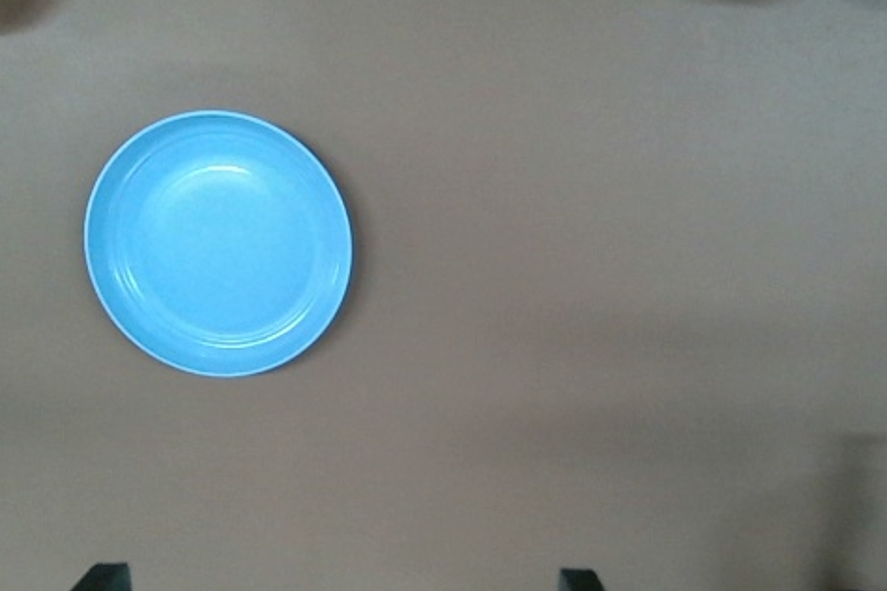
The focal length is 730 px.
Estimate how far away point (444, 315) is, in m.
0.568
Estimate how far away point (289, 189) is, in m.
0.541
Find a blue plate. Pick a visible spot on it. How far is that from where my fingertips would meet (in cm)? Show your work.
Where the fingertips would meet: at (351, 586), depth ≈ 16.4 cm
Blue plate: at (218, 244), depth ≈ 55.1 cm
Forward = object depth − fingertip depth = 55.1 − 16.4 = 38.7 cm
Right of the fingertips ≈ -12.7 cm
Down from the fingertips ≈ -12.0 cm
Total distance = √(forward² + right² + down²) = √(38.7² + (-12.7)² + (-12.0)²) = 42.5 cm
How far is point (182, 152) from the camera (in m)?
0.535
